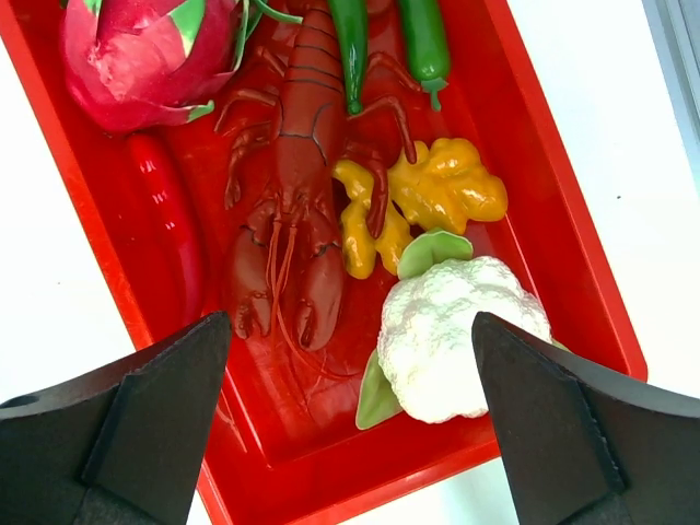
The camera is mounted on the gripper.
Operator: What's the approach-axis offset to the red chili at pixel (x=173, y=207) from the fingertips? [cm] Number only.
Robot: 15.0
Operator: Give me the side offset to the green pepper at pixel (x=421, y=16), measured from the fingertips. [cm] Number only. Positive means left.
Robot: -5.1
Operator: what's the forward distance to the red tray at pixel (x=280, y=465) from the fingertips along the tool axis
[cm] Number only.
Robot: 1.6
Operator: how much left or right till im lined up with the red tray
[cm] Number only. Use signs: + is left.
Robot: 5.6
Operator: Left/right offset of the red chili at pixel (x=173, y=207) with respect to the end effector? [cm] Number only. Count left as positive.
Robot: 12.8
Operator: Would the green pepper at pixel (x=421, y=16) remain out ahead of the end effector after it moves 10 centimetres forward? Write 1 for yes and 0 for no.
Robot: 1
